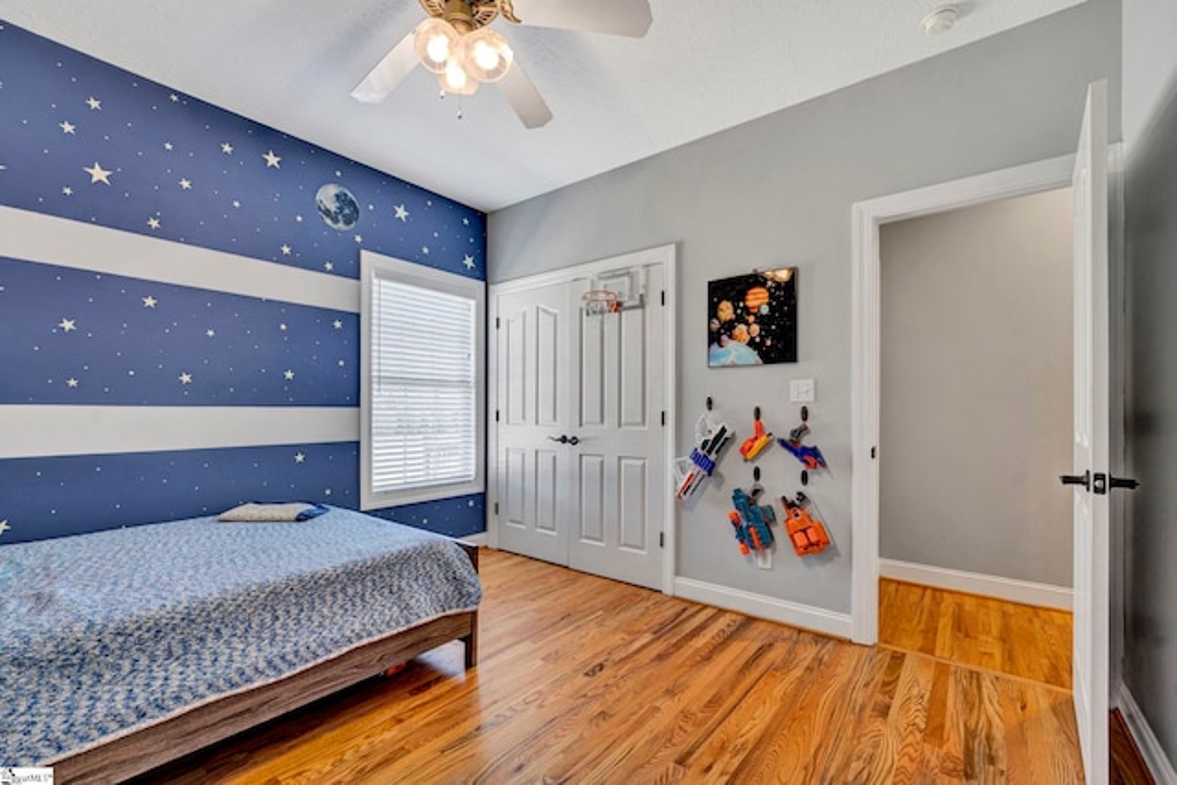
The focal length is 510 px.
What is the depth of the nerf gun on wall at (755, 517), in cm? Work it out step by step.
Edges: (738, 487), (754, 552)
Physical span ≈ 35.4 cm
Apparent span = √((754 - 738)² + (552 - 487)²) = 67 px
Depth = focal length × physical span / apparent span = 510 × 35.4 / 67 = 269.5 cm
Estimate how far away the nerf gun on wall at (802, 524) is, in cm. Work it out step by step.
Edges: (797, 491), (822, 553)
Physical span ≈ 32.9 cm
Apparent span = √((822 - 797)² + (553 - 491)²) = 67 px
Depth = focal length × physical span / apparent span = 510 × 32.9 / 67 = 250.4 cm
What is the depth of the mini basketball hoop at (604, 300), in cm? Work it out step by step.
Edges: (582, 304), (622, 302)
Physical span ≈ 26.8 cm
Apparent span = √((622 - 582)² + (304 - 302)²) = 40 px
Depth = focal length × physical span / apparent span = 510 × 26.8 / 40 = 341.7 cm
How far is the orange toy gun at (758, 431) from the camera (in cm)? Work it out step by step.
Edges: (761, 409), (742, 459)
Physical span ≈ 28.5 cm
Apparent span = √((761 - 742)² + (459 - 409)²) = 53 px
Depth = focal length × physical span / apparent span = 510 × 28.5 / 53 = 274.2 cm
